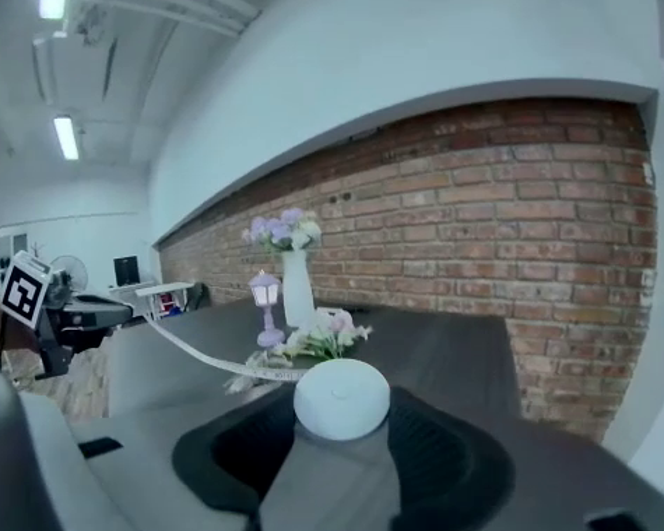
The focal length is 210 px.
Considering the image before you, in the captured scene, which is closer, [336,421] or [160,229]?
[336,421]

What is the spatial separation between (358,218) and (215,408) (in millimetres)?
725

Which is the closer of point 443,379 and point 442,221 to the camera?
point 443,379

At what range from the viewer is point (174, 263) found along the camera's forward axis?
2.679 m

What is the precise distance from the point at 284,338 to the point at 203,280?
1792 mm

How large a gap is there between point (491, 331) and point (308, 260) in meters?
0.771

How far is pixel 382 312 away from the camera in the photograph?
691 millimetres

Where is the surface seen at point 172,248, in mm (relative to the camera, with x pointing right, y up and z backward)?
(-2278, 286, -2655)

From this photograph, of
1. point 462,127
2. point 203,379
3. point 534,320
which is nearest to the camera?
point 203,379

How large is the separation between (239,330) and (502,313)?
81.1 centimetres

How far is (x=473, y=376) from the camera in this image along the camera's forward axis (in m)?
0.287

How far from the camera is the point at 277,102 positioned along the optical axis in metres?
0.844

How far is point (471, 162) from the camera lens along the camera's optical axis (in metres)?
0.537

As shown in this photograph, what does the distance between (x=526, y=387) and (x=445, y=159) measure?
0.780 meters

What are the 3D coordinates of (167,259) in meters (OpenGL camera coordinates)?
(-2.681, 0.147, -2.984)

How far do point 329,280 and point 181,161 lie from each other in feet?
6.746

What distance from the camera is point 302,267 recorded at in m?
0.635

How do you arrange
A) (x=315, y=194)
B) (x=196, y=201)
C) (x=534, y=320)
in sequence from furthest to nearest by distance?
(x=196, y=201), (x=315, y=194), (x=534, y=320)

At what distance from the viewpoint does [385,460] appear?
6.62 inches

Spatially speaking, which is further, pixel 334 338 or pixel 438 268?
pixel 438 268

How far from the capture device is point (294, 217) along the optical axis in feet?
1.933

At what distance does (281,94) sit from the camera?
825 millimetres

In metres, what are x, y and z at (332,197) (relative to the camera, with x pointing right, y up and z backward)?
(-0.001, 0.284, -0.868)
